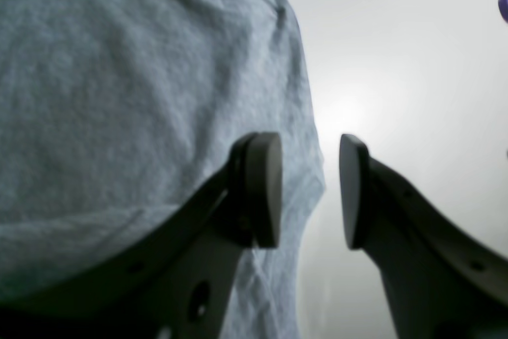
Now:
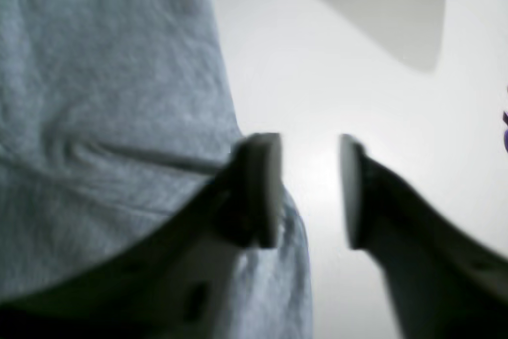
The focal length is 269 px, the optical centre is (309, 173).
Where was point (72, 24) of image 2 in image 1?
out of view
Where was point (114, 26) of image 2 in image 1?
out of view
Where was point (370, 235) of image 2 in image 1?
on the gripper
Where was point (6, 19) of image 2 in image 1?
out of view
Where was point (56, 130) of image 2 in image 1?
out of view
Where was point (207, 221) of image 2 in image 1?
on the gripper
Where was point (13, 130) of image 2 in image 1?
out of view
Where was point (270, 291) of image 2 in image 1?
[266, 63]
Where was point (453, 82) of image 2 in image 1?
out of view
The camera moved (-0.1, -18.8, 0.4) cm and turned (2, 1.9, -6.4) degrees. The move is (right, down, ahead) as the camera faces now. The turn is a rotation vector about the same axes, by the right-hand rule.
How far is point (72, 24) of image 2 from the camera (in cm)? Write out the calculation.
In image 1: out of view, so can't triangulate
Estimated depth ~ 17.2 cm
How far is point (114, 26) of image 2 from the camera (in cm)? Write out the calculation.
In image 1: out of view, so can't triangulate
Estimated depth ~ 18.4 cm
